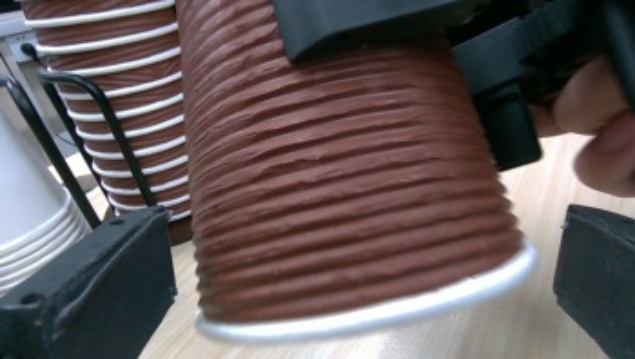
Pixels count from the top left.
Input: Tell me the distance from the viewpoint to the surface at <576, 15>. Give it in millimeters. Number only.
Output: 97
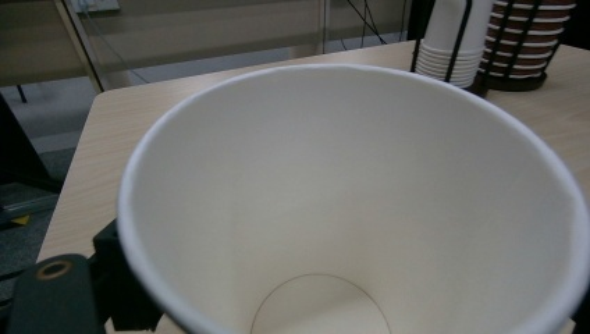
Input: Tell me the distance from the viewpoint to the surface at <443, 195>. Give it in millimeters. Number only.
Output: 96
